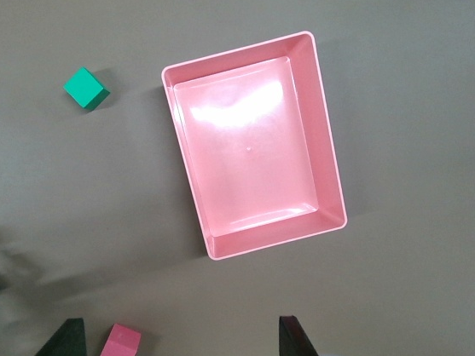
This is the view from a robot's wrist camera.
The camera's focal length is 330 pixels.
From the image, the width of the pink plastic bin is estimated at 0.260 meters.
